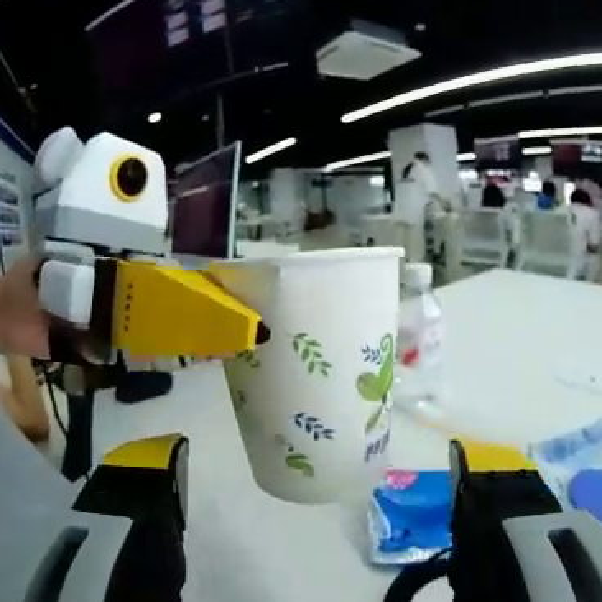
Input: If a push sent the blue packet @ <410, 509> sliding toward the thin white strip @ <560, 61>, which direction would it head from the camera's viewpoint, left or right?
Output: right
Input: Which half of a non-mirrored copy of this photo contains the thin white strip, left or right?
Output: right
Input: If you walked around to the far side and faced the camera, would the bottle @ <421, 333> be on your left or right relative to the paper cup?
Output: left
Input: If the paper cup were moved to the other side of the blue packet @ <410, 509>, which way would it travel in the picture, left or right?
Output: right
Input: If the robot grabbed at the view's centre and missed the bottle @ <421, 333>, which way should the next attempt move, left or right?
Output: right
